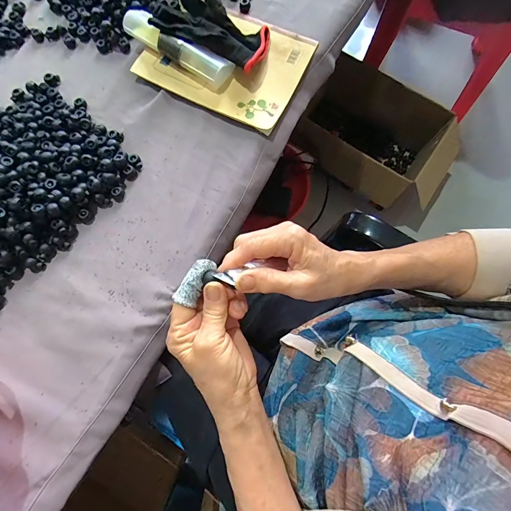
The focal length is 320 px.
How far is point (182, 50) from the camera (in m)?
0.395
